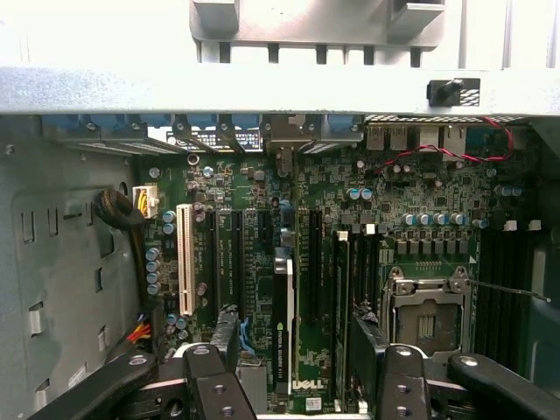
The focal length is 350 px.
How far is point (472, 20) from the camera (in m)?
0.286
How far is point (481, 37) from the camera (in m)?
0.287
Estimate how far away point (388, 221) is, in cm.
28.0
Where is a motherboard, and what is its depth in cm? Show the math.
Position in the image: (366, 232)
Opposite edges: (146, 284), (479, 260)
Size in pixels = sqrt((479 - 146)**2 + (284 - 260)**2) = 334 px
True size ~ 27.5 cm
Depth = focal length * true size / size in pixels = 350 * 27.5 / 334 = 28.8 cm
